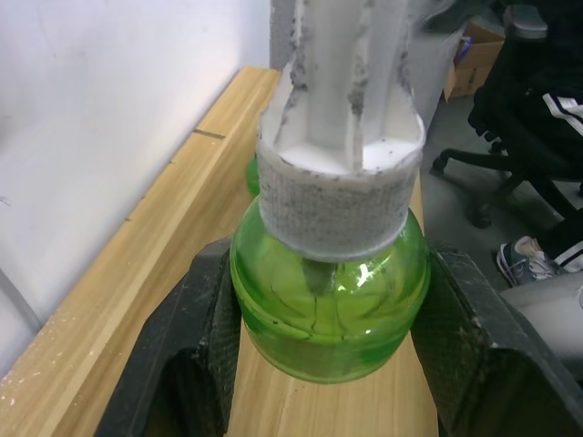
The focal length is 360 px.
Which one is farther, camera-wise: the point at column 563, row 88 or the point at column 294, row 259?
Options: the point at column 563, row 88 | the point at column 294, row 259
the point at column 563, row 88
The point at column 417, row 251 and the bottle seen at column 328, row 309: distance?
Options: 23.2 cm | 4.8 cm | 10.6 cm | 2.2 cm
2.2 cm
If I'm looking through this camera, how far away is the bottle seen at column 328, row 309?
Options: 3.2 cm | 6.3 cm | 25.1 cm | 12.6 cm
6.3 cm
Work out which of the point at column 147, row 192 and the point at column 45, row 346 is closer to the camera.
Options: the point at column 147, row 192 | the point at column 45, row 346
the point at column 45, row 346
